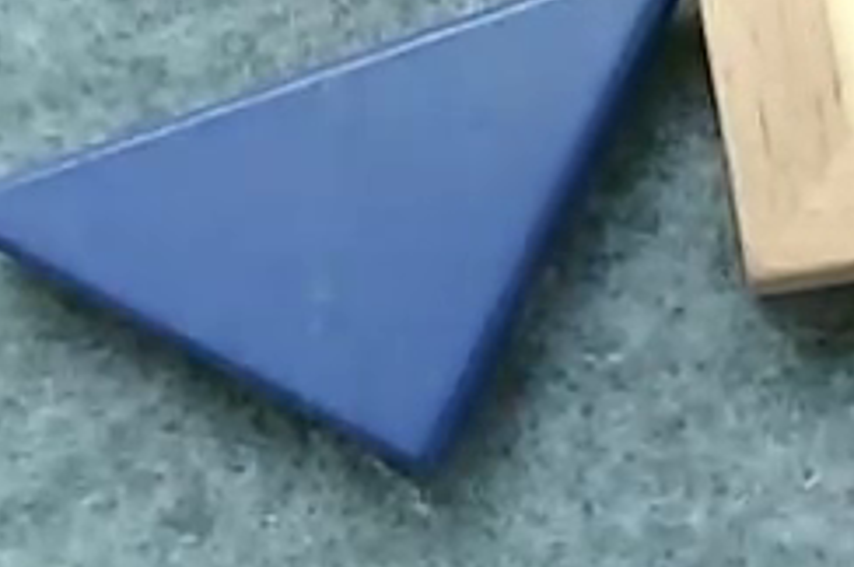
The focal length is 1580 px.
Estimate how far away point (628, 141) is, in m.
0.14
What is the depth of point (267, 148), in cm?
12.9
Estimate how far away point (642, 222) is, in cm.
13.6
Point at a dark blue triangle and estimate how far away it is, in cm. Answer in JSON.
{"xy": [337, 229], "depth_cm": 12.8}
